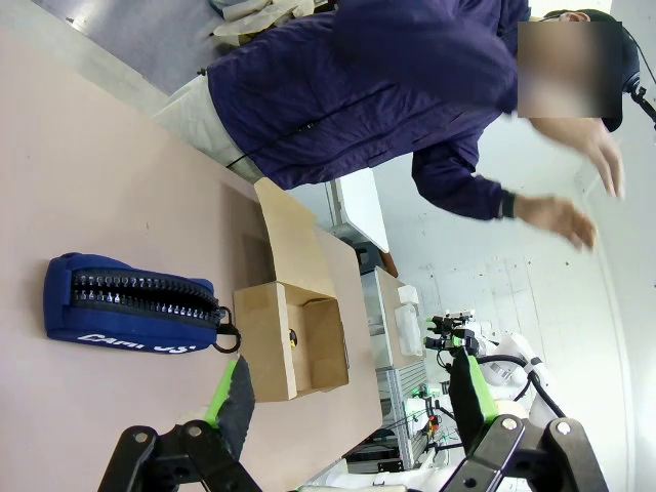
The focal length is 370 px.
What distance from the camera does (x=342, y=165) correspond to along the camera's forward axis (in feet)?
2.50

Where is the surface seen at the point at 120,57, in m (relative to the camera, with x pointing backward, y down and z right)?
(-1.526, -1.003, -1.074)

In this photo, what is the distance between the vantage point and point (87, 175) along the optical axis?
37.5cm

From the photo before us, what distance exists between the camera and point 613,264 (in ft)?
8.75

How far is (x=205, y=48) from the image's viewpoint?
1991mm

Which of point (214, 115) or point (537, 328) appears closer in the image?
point (214, 115)

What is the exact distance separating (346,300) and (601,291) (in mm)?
3035

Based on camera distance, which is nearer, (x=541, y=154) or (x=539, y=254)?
(x=541, y=154)

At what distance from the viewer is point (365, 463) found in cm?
191.9

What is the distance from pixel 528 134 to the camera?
7.473ft

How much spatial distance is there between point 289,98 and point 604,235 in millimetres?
3355

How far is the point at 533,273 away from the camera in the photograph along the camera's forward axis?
3.09 metres

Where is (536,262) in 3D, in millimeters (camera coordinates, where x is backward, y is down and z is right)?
(-3088, 104, 1942)

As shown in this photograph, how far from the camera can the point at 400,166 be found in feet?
8.42

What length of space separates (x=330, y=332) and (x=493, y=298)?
2895 millimetres

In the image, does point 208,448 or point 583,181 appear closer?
point 208,448

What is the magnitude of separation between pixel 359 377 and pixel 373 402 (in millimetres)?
127
